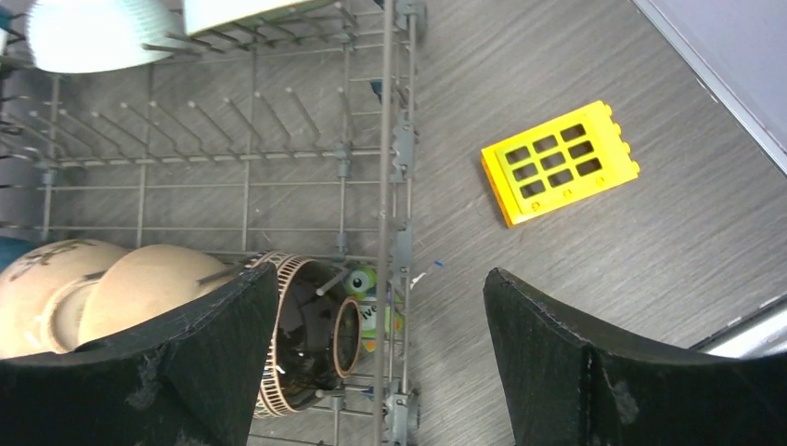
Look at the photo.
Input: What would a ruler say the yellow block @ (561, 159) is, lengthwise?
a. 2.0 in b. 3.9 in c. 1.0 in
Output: b
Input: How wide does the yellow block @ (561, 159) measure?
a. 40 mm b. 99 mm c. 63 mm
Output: c
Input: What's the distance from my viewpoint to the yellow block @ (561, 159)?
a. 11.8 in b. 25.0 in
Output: a
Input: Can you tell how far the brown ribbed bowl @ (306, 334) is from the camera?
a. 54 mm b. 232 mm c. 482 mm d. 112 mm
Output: b
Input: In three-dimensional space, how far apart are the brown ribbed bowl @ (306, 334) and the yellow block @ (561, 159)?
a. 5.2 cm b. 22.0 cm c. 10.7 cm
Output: b
